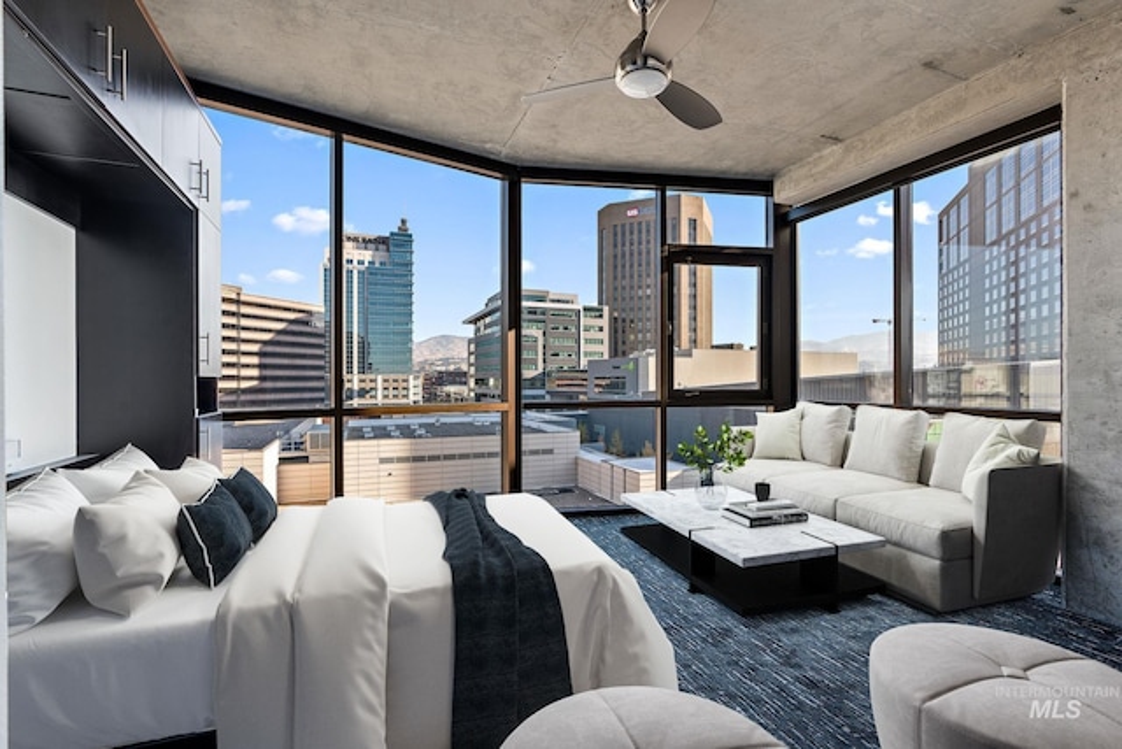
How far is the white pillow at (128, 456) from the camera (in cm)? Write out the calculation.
Edge pixels: (91, 466), (158, 467)
Actual size ≈ 28.7 cm
Size in pixels = √((158 − 91)² + (467 − 466)²) = 67 px
Focal length ≈ 590 px
Depth = focal length × actual size / size in pixels = 590 × 28.7 / 67 = 252.7 cm
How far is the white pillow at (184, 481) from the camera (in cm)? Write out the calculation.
Edge pixels: (147, 469), (187, 504)
Actual size ≈ 20.3 cm
Size in pixels = √((187 − 147)² + (504 − 469)²) = 53 px
Depth = focal length × actual size / size in pixels = 590 × 20.3 / 53 = 226.0 cm
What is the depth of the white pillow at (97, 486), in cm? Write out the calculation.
Edge pixels: (59, 471), (135, 471)
Actual size ≈ 27.7 cm
Size in pixels = 135 − 59 = 76 px
Depth = focal length × actual size / size in pixels = 590 × 27.7 / 76 = 215.0 cm
